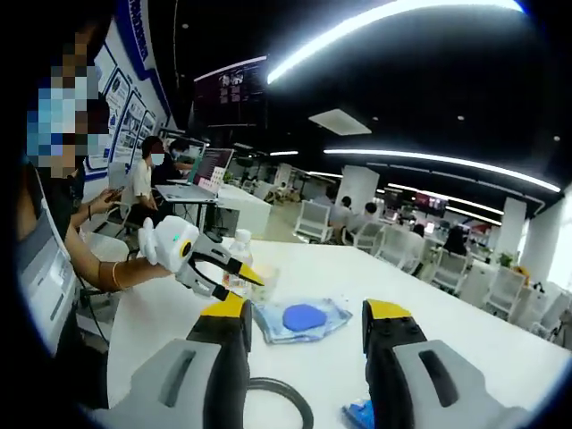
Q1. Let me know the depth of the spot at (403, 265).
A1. The spot at (403, 265) sits about 94.1 inches away.

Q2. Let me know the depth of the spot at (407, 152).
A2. The spot at (407, 152) sits about 140.4 inches away.

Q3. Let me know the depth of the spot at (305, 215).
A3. The spot at (305, 215) sits about 119.7 inches away.

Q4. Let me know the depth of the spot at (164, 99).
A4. The spot at (164, 99) sits about 117.3 inches away.

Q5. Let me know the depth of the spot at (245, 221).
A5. The spot at (245, 221) sits about 87.1 inches away.

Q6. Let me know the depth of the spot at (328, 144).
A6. The spot at (328, 144) sits about 190.0 inches away.

